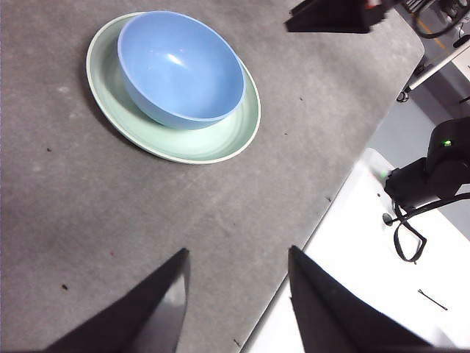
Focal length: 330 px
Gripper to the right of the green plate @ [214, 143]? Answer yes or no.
yes
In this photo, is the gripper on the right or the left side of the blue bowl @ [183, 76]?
right
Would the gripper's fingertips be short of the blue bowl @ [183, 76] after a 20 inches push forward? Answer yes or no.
no
